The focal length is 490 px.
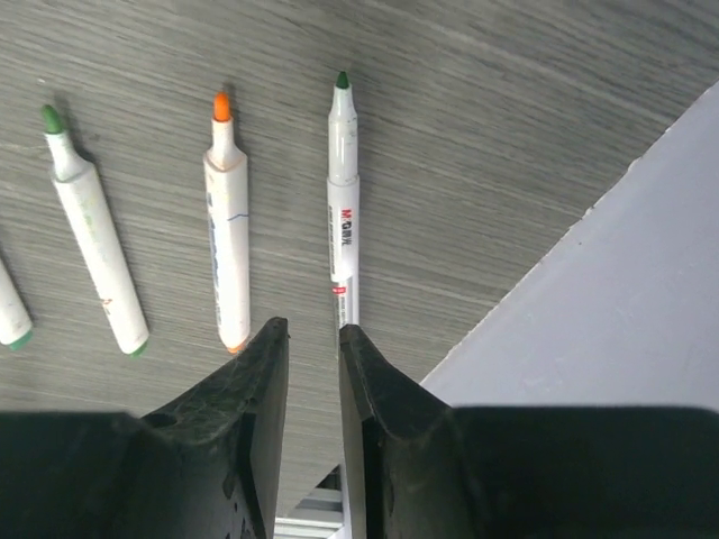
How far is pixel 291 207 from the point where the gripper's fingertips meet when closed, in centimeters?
4.4

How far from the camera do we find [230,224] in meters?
0.15

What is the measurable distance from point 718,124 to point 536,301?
0.285 ft

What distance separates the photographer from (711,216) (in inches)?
7.13

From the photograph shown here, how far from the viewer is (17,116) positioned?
0.13m

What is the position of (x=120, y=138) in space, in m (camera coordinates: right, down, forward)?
(-0.070, -0.039, 0.138)

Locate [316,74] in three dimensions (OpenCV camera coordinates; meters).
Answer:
(-0.012, -0.052, 0.131)

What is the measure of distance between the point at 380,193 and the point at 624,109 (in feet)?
0.24

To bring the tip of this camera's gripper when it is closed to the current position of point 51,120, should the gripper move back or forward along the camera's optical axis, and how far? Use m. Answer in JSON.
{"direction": "back", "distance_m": 0.023}

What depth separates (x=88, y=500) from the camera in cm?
3.0

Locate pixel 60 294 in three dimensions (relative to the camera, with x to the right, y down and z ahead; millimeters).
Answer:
(-120, 10, 184)

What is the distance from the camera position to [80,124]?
0.438 ft

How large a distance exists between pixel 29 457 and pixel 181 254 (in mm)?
151

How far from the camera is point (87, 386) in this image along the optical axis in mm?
235

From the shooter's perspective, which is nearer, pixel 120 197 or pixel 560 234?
pixel 120 197

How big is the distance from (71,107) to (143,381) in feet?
0.49

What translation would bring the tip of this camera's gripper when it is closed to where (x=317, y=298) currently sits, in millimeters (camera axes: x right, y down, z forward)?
(-2, -8, 49)

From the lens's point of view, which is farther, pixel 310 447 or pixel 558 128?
pixel 310 447

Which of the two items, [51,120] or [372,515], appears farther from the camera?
[51,120]

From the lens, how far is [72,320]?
19.7 centimetres

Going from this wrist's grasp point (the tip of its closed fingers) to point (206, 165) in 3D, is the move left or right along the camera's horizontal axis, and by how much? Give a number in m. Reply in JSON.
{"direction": "left", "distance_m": 0.030}

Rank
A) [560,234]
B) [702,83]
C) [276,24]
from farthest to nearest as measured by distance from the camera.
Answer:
[560,234] → [702,83] → [276,24]

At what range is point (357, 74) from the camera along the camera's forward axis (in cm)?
13.1

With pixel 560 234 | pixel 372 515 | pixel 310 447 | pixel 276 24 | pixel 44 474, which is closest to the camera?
pixel 44 474

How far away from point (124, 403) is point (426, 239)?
0.18m

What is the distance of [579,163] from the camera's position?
6.29 inches

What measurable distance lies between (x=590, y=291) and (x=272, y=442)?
154mm
